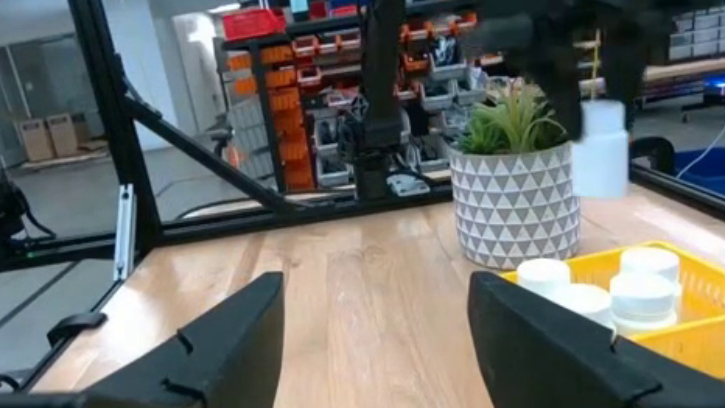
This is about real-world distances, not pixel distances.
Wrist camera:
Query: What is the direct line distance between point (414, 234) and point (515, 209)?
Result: Roughly 18.6 cm
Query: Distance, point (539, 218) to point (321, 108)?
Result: Roughly 207.7 cm
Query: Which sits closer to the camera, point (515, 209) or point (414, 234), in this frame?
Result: Point (515, 209)
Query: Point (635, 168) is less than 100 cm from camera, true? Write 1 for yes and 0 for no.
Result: 1
